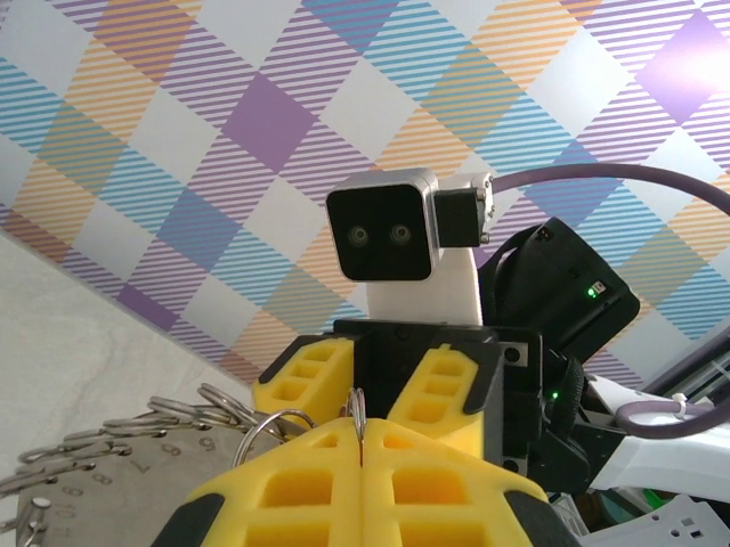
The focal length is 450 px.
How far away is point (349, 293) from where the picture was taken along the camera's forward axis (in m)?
0.638

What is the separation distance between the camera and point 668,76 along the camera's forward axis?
1.685 feet

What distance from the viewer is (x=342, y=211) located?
0.182m

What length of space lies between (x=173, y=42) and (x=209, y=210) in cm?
20.2

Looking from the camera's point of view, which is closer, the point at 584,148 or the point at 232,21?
the point at 232,21

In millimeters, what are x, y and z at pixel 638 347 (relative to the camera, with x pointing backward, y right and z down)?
(-658, 414, 107)

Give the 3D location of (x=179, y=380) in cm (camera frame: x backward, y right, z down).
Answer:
(-55.1, -22.1, 13.0)

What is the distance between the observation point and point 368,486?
6.5 centimetres

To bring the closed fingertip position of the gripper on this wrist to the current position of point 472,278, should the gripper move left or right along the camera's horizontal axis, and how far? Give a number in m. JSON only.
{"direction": "right", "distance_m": 0.046}

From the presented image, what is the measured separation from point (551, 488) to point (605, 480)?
46 mm

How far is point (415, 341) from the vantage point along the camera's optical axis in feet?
0.603

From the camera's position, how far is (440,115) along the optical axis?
1.778ft

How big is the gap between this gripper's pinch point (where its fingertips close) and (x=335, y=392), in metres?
0.064

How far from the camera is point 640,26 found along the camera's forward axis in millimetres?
494

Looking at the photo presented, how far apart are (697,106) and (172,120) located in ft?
2.080

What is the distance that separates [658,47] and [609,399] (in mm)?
436

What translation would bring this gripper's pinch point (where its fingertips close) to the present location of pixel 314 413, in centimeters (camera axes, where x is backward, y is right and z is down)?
(-4.8, -1.5, 0.8)

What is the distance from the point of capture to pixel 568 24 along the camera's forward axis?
497 millimetres

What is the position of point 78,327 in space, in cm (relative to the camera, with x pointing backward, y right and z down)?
(-51.1, -32.3, 6.1)

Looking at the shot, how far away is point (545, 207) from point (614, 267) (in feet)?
0.441

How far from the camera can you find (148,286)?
644mm

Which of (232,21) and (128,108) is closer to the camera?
(232,21)

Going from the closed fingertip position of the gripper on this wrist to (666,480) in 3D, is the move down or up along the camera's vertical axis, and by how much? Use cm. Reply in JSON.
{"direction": "down", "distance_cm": 9.8}

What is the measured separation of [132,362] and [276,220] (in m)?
0.248

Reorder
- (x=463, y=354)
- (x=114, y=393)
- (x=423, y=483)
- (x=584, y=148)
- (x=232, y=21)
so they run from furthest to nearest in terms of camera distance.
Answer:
(x=584, y=148), (x=232, y=21), (x=114, y=393), (x=463, y=354), (x=423, y=483)

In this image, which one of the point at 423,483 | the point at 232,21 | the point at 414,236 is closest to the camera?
the point at 423,483
